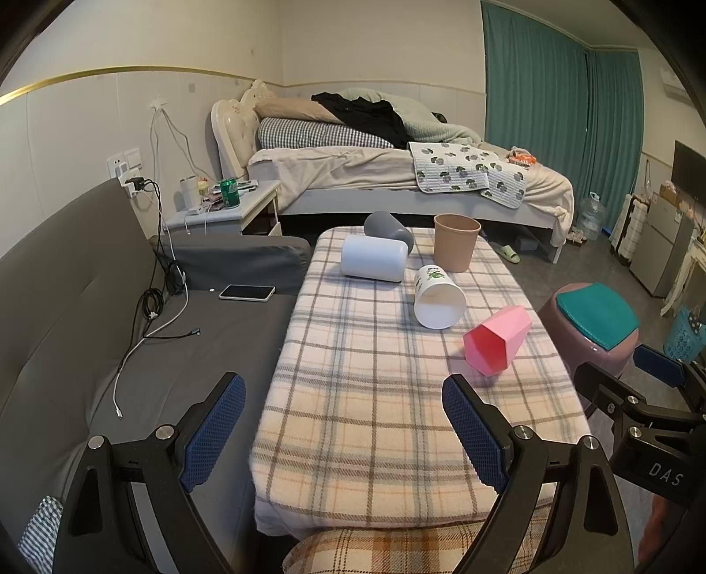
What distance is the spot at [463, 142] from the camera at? 135.5 cm.
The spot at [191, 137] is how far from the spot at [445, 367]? 138.7 cm.
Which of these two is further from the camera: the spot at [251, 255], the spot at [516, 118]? The spot at [516, 118].
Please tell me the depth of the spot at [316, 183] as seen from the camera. 132.5 cm.
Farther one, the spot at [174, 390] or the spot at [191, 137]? The spot at [191, 137].
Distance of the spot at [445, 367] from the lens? 30.8 cm.
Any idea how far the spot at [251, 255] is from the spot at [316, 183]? 77.3 cm.
